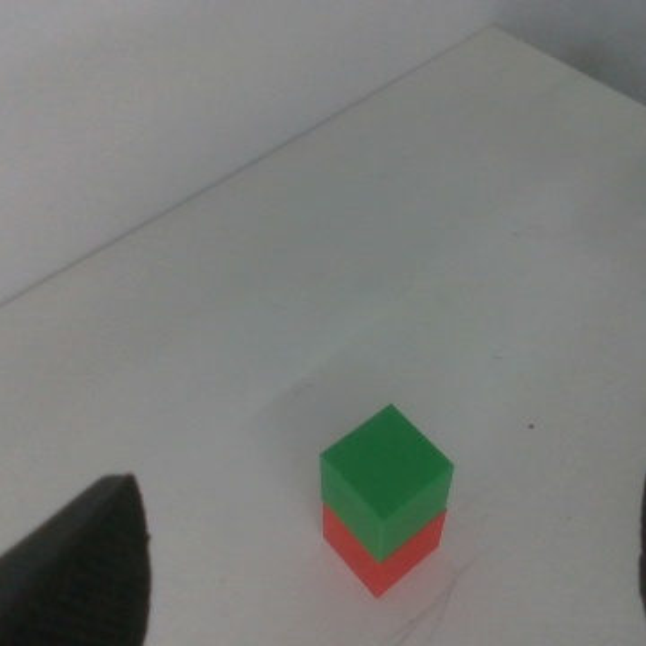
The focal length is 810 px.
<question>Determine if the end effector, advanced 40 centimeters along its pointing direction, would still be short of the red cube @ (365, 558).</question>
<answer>No.</answer>
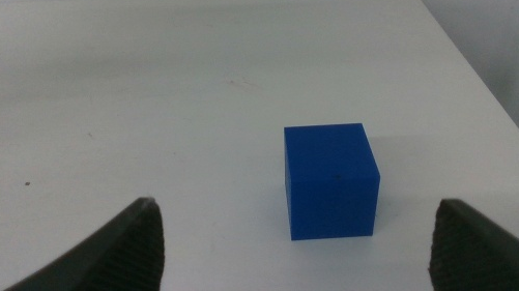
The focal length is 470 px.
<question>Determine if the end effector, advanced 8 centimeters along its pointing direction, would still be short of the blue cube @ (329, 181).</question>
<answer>Yes.</answer>
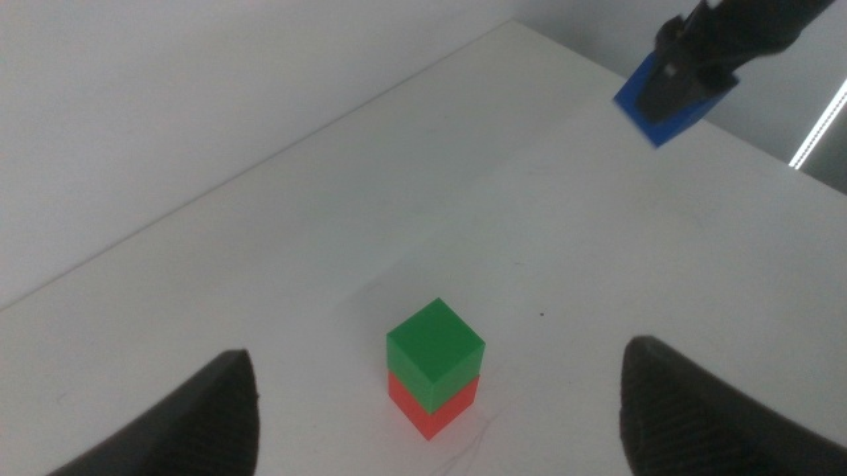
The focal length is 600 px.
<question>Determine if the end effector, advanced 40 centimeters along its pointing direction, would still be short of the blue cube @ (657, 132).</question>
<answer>No.</answer>
